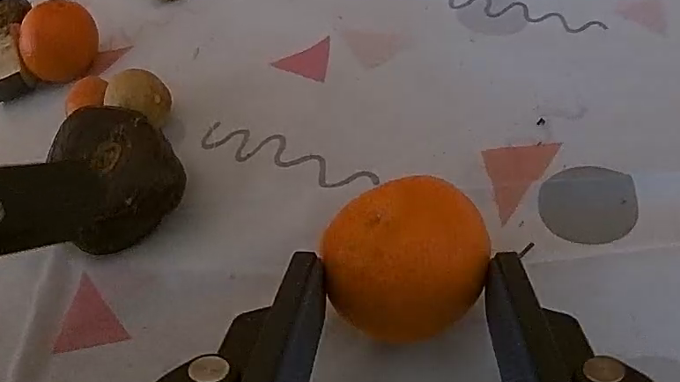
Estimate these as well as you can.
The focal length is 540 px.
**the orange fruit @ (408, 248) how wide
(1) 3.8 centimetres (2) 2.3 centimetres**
1

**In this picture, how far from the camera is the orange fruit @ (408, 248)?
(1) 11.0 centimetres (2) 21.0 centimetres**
1

